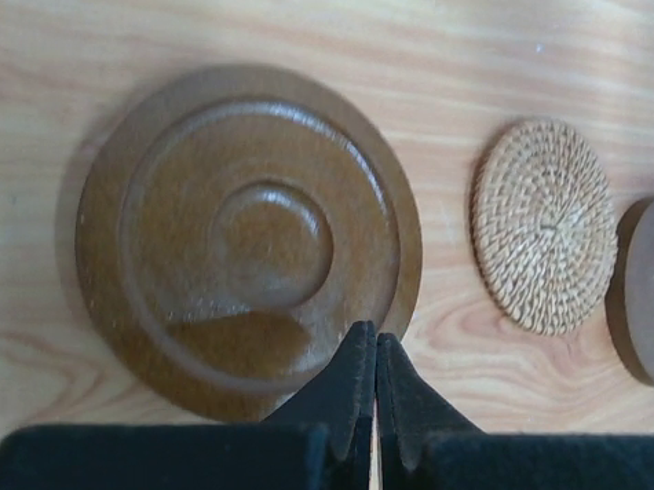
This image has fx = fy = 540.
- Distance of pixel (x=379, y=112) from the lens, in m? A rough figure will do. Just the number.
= 0.20
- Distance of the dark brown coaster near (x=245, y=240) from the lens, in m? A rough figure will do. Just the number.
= 0.17
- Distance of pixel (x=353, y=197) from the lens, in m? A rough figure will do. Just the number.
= 0.18
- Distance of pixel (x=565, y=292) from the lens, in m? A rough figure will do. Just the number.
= 0.24
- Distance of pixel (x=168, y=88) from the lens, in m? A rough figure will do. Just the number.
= 0.16
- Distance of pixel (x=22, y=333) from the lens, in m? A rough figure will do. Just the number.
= 0.14
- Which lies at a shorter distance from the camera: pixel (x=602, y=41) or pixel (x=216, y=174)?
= pixel (x=216, y=174)
